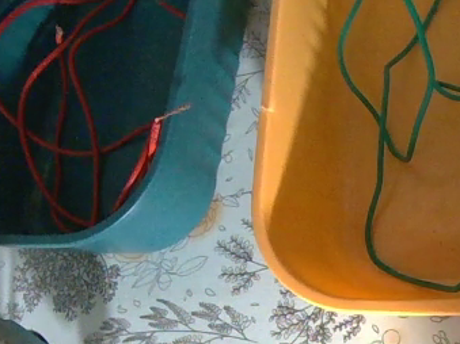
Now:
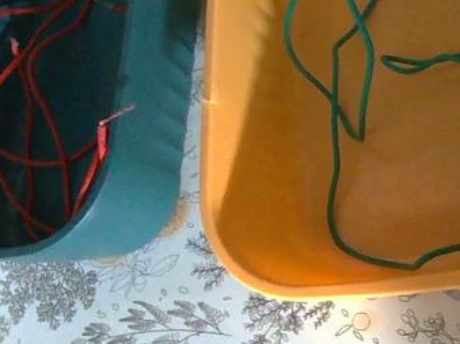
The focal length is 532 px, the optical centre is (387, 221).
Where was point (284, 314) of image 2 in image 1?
[312, 325]
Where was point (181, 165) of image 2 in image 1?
[217, 168]
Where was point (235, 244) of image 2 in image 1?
[281, 248]
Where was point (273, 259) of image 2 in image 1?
[315, 269]
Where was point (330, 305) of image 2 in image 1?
[361, 320]
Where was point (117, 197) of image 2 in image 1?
[161, 193]
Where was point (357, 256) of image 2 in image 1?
[392, 274]
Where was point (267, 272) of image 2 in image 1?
[308, 279]
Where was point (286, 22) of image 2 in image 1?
[341, 39]
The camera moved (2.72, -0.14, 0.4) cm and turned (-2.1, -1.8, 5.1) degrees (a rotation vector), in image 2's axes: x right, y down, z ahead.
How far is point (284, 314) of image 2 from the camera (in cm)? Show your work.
Same point in image 1: (312, 325)
Lens distortion: small
Without the rotation = (312, 325) rotated by (2.1, 1.8, -5.1) degrees = (338, 310)
Shift in x = 338 - 284 = 54 px
Pixels from centre = 338 - 387 = -49 px
Depth = (focal length * move right - pixels from centre * move ahead) / shift = (532 * 2.72 - (-49) * 0.4) / 54 = (1447.04 - (-19.6)) / 54 = 1466.64 / 54 = 27.2 cm
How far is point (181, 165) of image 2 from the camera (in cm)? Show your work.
Same point in image 1: (217, 168)
Lens distortion: small
Without the rotation = (217, 168) rotated by (2.1, 1.8, -5.1) degrees = (230, 163)
Shift in x = 230 - 181 = 49 px
Pixels from centre = 230 - 387 = -157 px
Depth = (focal length * move right - pixels from centre * move ahead) / shift = (532 * 2.72 - (-157) * 0.4) / 49 = (1447.04 - (-62.8)) / 49 = 1509.84 / 49 = 30.8 cm
